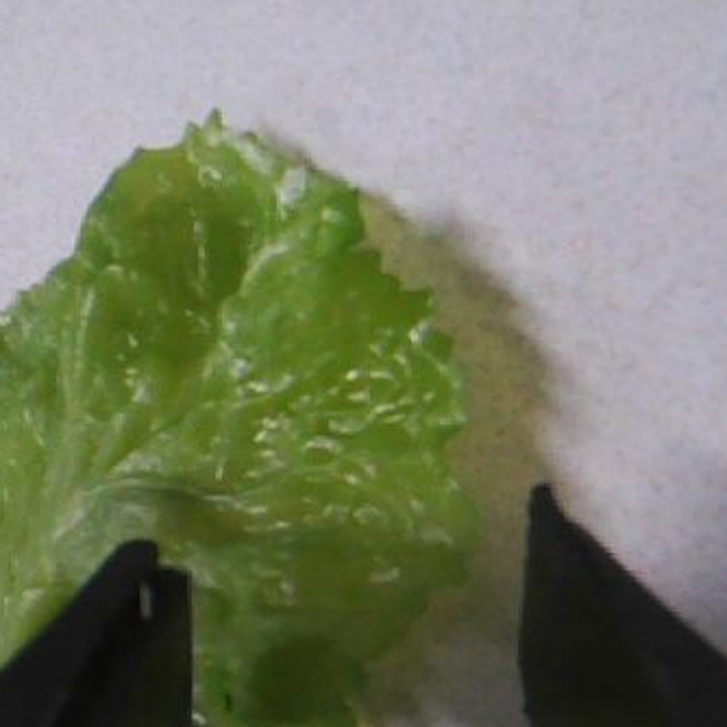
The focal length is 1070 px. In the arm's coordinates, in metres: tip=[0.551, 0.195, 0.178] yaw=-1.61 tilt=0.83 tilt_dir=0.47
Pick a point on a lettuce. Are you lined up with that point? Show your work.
Lettuce: at (220, 388)
Going straight down, the gripper lands at: (502, 632)
Error right in the picture ≈ -0.033 m
Error up in the picture ≈ 0.036 m
Picture right, in the arm's axes = (cos(yaw), sin(yaw)) = (cos(-1.61), sin(-1.61)) = (-0.039, -0.999)
Picture up, in the arm's axes = (-sin(yaw), cos(yaw)) = (0.999, -0.039)
Move = error right * picture right + error up * picture up = -0.033 * (-0.039, -0.999) + 0.036 * (0.999, -0.039) = (0.037, 0.032) m
Goal = tip + move = (0.551, 0.195) + (0.037, 0.032) = (0.588, 0.227) m
Distance to move = sqrt(0.037^2 + 0.032^2) = 0.049 m
Lined up (within 0.02 m)? 0.049 >= 0.02, so no
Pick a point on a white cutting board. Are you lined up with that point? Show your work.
White cutting board: at (686, 92)
Going straight down, the gripper lands at: (502, 632)
Error right in the picture ≈ 0.036 m
Error up in the picture ≈ 0.074 m
Picture right, in the arm's axes = (cos(yaw), sin(yaw)) = (cos(-1.61), sin(-1.61)) = (-0.039, -0.999)
Picture up, in the arm's axes = (-sin(yaw), cos(yaw)) = (0.999, -0.039)
Move = error right * picture right + error up * picture up = 0.036 * (-0.039, -0.999) + 0.074 * (0.999, -0.039) = (0.073, -0.039) m
Goal = tip + move = (0.551, 0.195) + (0.073, -0.039) = (0.624, 0.156) m
Distance to move = sqrt(0.073^2 + (-0.039)^2) = 0.083 m
Lined up (within 0.02 m)? 0.083 >= 0.02, so no
